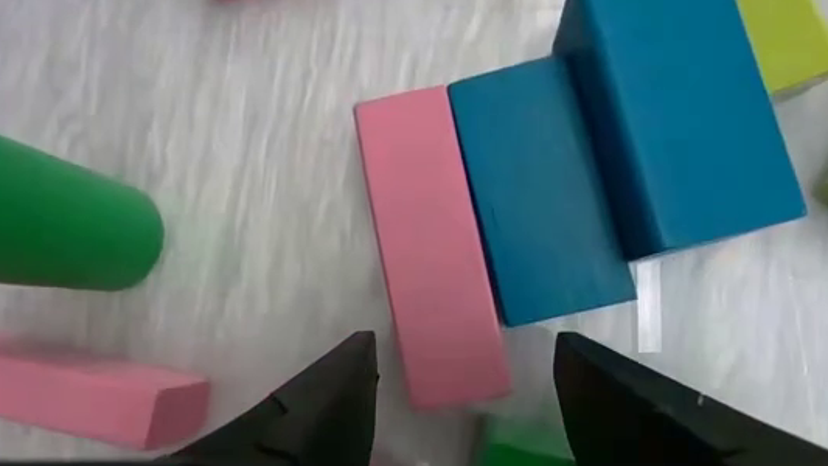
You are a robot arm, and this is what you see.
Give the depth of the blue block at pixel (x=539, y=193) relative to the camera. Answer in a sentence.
The camera is separated from the blue block at pixel (x=539, y=193) by 0.115 metres.
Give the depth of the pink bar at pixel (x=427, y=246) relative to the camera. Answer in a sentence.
The camera is separated from the pink bar at pixel (x=427, y=246) by 0.117 metres.
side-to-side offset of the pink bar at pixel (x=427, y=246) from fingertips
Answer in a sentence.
I need to move sideways to line up with the pink bar at pixel (x=427, y=246), and the move is 0.007 metres to the left.
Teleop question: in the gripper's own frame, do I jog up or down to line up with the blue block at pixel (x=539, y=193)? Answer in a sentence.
For pointing at the blue block at pixel (x=539, y=193), the required vertical shift in the gripper frame is up.
